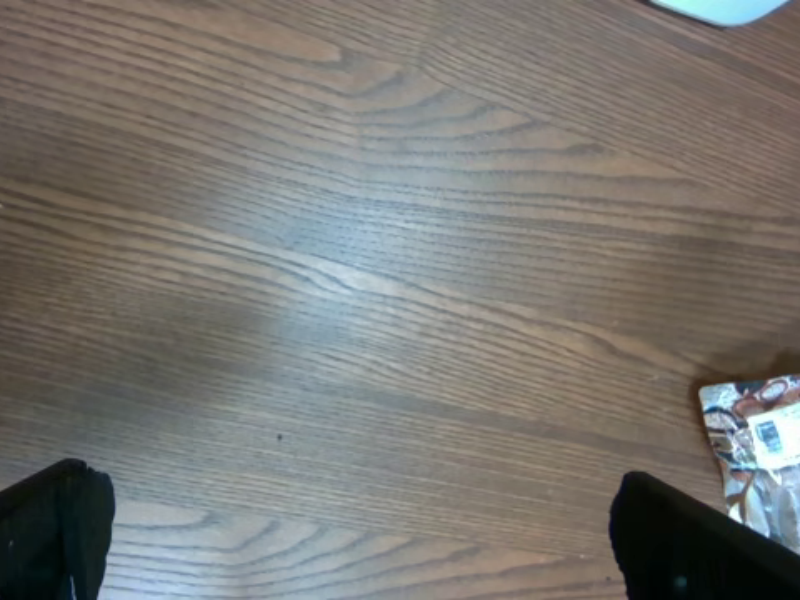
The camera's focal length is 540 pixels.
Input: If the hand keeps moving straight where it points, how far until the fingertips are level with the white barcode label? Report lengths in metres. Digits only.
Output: 0.229
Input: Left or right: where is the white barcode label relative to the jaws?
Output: right
